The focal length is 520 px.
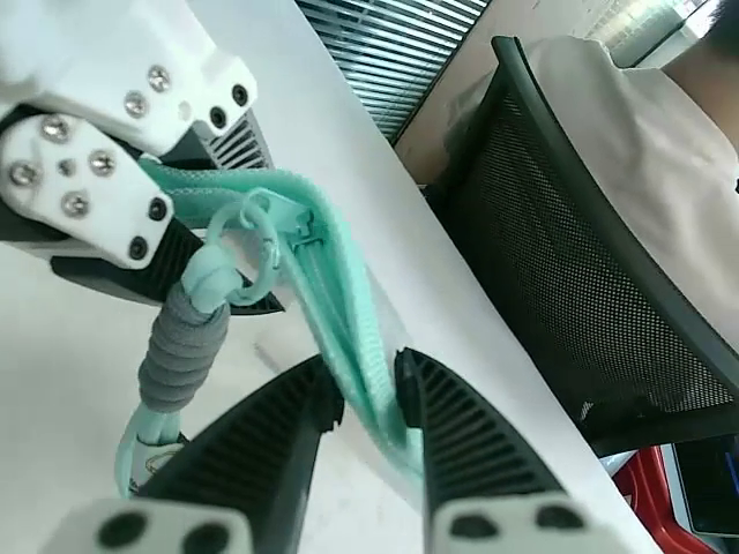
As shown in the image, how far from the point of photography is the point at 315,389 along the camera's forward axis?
0.115m

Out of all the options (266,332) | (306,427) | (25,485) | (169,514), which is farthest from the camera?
(266,332)

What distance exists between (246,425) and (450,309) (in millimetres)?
339

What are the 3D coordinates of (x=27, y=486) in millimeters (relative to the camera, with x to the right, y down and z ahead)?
(-157, 93, 230)

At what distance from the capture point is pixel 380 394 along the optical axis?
0.116 m

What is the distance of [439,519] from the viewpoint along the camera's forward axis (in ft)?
0.249

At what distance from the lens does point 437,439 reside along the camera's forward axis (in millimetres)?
97

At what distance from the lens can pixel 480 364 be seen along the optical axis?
0.421 meters

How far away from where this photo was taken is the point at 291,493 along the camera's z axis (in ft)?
0.302

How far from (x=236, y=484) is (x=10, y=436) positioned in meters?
0.212

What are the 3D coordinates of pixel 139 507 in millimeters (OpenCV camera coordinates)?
(-34, 33, 74)

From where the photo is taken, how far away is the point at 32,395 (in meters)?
0.247

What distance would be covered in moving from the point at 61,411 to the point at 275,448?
20.9 cm

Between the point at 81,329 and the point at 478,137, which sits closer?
the point at 81,329

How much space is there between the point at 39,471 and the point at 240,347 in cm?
11.5

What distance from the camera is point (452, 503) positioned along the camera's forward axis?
0.261 feet

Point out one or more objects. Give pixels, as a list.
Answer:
- grey bead (185,346)
- black mesh chair (576,254)

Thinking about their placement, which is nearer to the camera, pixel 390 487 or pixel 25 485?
pixel 25 485
